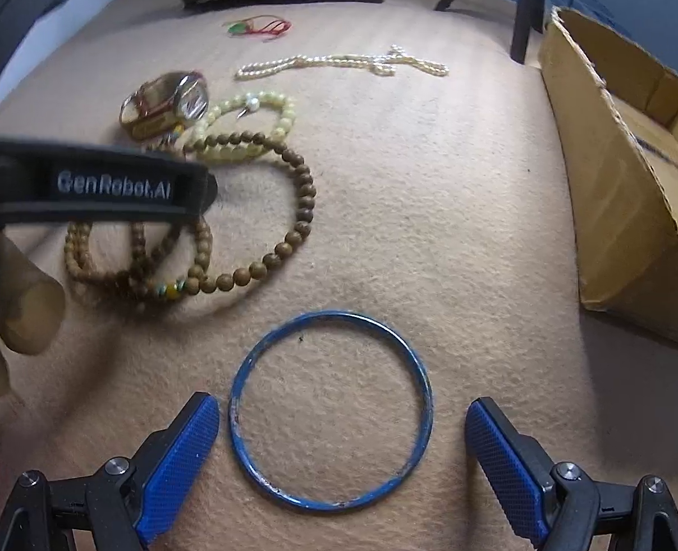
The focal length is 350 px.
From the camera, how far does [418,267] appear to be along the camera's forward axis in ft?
0.438

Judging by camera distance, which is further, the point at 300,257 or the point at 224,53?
the point at 224,53

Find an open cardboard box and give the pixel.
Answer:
(662,180)

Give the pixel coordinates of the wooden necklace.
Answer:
(292, 236)

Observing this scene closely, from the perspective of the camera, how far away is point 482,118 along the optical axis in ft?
0.586

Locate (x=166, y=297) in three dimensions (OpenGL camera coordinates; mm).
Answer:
(-69, -8, -126)

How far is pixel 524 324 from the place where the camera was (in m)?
0.122

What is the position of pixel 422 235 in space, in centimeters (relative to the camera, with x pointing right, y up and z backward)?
(3.4, 1.7, -14.0)

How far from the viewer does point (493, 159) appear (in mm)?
162

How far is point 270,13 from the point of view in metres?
0.268

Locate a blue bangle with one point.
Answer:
(421, 376)

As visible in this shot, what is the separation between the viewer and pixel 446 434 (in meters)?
0.106

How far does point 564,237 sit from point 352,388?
12.2 centimetres

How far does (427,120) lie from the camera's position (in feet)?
0.577

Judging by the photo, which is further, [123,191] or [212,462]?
[212,462]

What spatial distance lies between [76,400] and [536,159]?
0.259 metres

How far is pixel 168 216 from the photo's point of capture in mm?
92

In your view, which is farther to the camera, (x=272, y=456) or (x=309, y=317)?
(x=309, y=317)

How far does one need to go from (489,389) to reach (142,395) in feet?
0.429

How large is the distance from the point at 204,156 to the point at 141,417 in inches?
5.13
